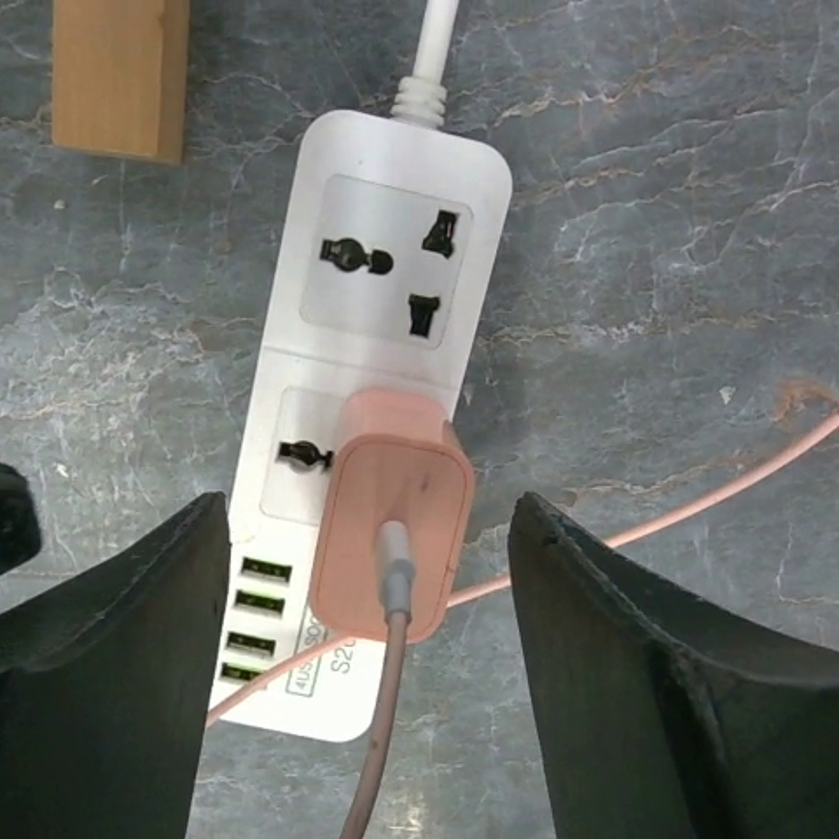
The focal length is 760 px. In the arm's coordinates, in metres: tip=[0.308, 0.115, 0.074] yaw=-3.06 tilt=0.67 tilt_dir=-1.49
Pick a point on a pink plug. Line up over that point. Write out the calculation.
Pink plug: at (392, 533)
Spot straight below the gripper: (369, 507)
Gap right in the picture ≈ 0.004 m
Gap up in the picture ≈ 0.000 m
Picture right, in the arm's axes = (cos(yaw), sin(yaw)) = (cos(-3.06), sin(-3.06)) = (-0.997, -0.082)
Picture up, in the arm's axes = (-sin(yaw), cos(yaw)) = (0.082, -0.997)
Move = gap right * picture right + gap up * picture up = 0.004 * (-0.997, -0.082) + 0.000 * (0.082, -0.997) = (-0.004, 0.000) m
Target = tip + move = (0.308, 0.115) + (-0.004, 0.000) = (0.304, 0.115) m
Distance to move = sqrt((-0.004)^2 + 0.000^2) = 0.004 m
Lined up before the move (within 0.02 m)? 0.004 < 0.02, so yes
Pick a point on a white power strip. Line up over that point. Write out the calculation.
White power strip: at (381, 263)
Spot straight below the gripper: (369, 507)
Gap right in the picture ≈ 0.003 m
Gap up in the picture ≈ 0.047 m
Picture right, in the arm's axes = (cos(yaw), sin(yaw)) = (cos(-3.06), sin(-3.06)) = (-0.997, -0.082)
Picture up, in the arm's axes = (-sin(yaw), cos(yaw)) = (0.082, -0.997)
Move = gap right * picture right + gap up * picture up = 0.003 * (-0.997, -0.082) + 0.047 * (0.082, -0.997) = (0.001, -0.047) m
Target = tip + move = (0.308, 0.115) + (0.001, -0.047) = (0.309, 0.068) m
Distance to move = sqrt(0.001^2 + (-0.047)^2) = 0.047 m
Lined up before the move (within 0.02 m)? 0.047 >= 0.02, so no
